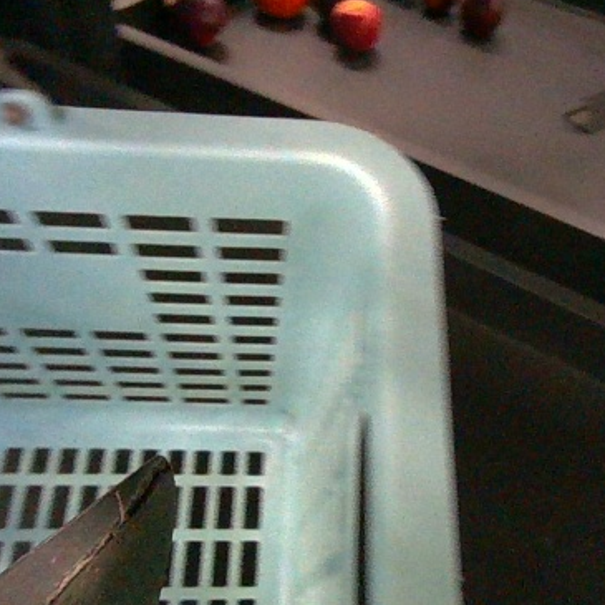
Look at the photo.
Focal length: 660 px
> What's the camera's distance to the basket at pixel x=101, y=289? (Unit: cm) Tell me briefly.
25.8 cm or so.
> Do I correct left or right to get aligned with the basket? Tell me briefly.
Left, that's it.
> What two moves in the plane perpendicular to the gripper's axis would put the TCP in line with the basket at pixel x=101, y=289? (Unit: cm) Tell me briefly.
Go 12.2 cm to the left and 4.3 cm down.
